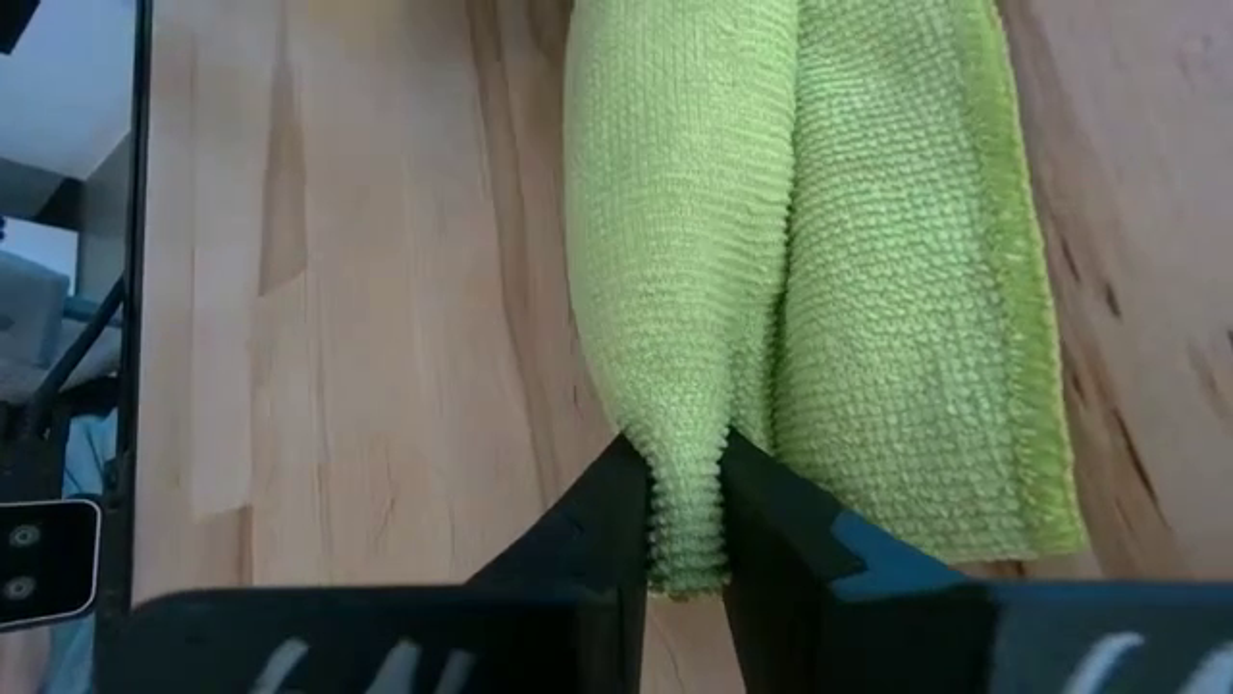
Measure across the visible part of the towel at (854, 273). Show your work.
Physical size ≈ 7.2 cm
Opposite edges: (574, 304), (1041, 253)
Size in pixels = √((1041 − 574)² + (304 − 253)²) = 470 px
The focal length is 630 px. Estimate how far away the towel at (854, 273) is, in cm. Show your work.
Depth = focal length × physical size ÷ size in pixels = 630 × 7.2 ÷ 470 = 9.7 cm
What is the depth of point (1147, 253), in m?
0.075
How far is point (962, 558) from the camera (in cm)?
8.6
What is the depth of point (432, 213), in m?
0.146
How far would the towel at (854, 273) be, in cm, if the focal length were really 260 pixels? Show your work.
Depth = focal length × physical size ÷ size in pixels = 260 × 7.2 ÷ 470 = 4.0 cm
